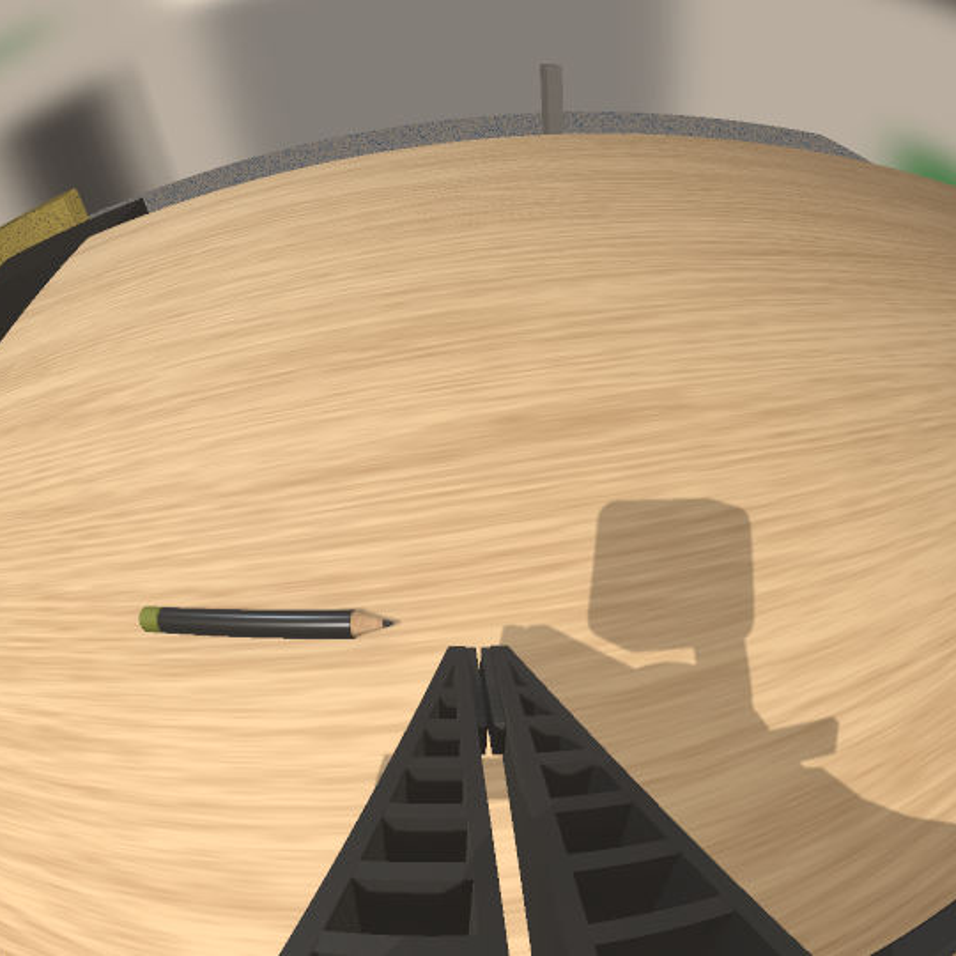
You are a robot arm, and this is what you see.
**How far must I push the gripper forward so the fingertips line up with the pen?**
Close to 46 mm.

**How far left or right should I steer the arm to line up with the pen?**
Around 66 mm to the left.

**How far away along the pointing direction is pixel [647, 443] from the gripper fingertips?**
Something like 97 mm.

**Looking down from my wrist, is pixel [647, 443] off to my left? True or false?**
false

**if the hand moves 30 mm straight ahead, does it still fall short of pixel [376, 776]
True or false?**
false

